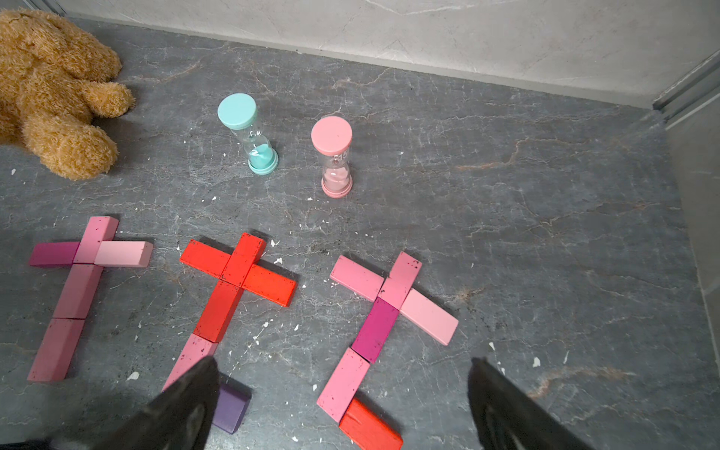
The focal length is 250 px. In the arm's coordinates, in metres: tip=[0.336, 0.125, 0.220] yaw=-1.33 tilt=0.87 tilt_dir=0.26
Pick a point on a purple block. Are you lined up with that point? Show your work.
Purple block: pixel (230, 405)
Where the gripper would land if lowered vertically: (352, 352)
Gap right in the image ≈ -0.125 m
Gap up in the image ≈ -0.048 m
Image right, in the arm's axes = (cos(yaw), sin(yaw)) = (cos(-1.33), sin(-1.33)) = (0.238, -0.971)
Image up, in the arm's axes = (-sin(yaw), cos(yaw)) = (0.971, 0.238)
Move = gap right × image right + gap up × image up = -0.125 × (0.238, -0.971) + (-0.048) × (0.971, 0.238) = (-0.076, 0.110) m
Goal = tip + move = (0.336, 0.125) + (-0.076, 0.110) = (0.260, 0.235) m
Distance to move = √((-0.076)² + 0.110²) = 0.134 m
Lined up (within 0.02 m)? 0.134 ≥ 0.02, so no
